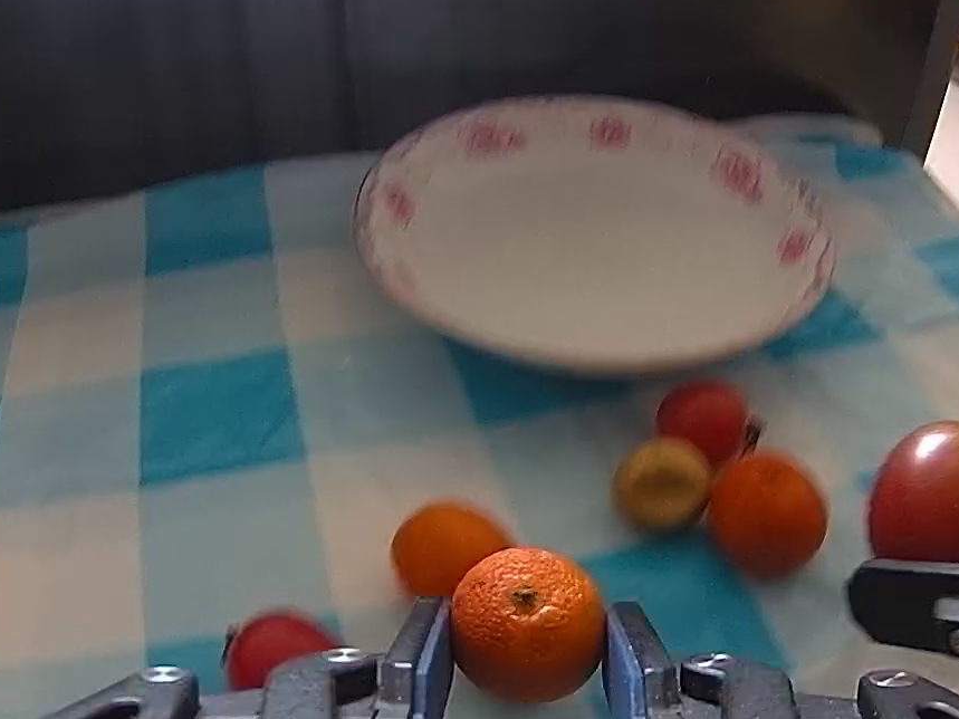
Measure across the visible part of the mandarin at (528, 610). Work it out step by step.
Actual span ~ 2.7 cm
Edges: (528, 546), (528, 705)
Span in the image = 705 - 546 = 159 px
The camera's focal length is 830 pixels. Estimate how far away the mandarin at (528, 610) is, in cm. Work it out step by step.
Distance = focal length * actual span / span in the image = 830 * 2.7 / 159 = 14.1 cm
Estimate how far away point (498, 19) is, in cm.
33.3
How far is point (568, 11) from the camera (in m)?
0.339
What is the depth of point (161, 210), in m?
0.323
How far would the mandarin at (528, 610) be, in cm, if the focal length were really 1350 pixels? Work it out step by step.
Distance = focal length * actual span / span in the image = 1350 * 2.7 / 159 = 22.9 cm
